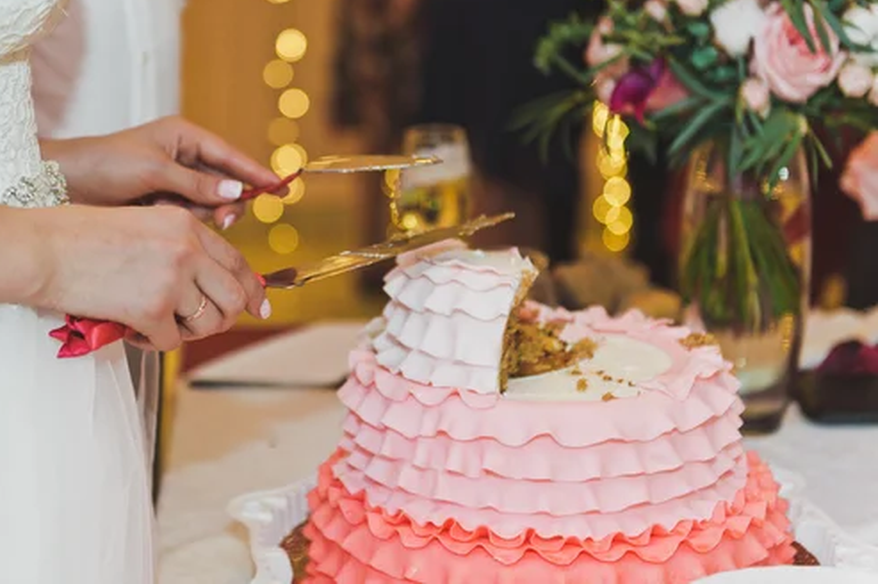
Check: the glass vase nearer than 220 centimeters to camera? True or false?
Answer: true
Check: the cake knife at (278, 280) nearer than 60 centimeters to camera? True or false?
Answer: false
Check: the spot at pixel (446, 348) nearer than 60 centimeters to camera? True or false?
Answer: false
